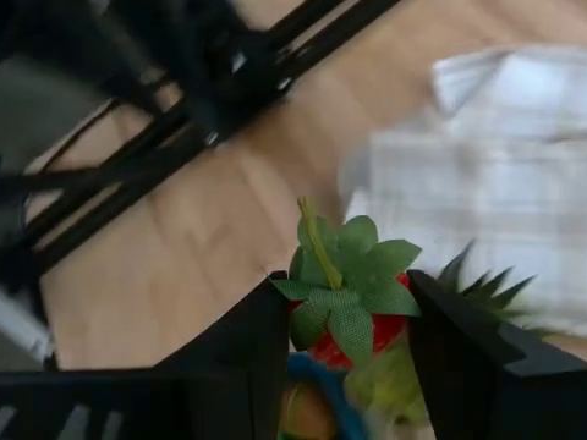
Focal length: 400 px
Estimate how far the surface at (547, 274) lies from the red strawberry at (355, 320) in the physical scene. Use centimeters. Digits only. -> 26.8
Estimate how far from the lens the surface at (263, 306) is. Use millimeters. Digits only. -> 83
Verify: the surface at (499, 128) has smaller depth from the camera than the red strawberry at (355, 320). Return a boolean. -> false
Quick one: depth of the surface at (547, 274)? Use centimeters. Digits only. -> 28.7
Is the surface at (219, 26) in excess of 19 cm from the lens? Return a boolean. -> true
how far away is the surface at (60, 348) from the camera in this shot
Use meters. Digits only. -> 0.501
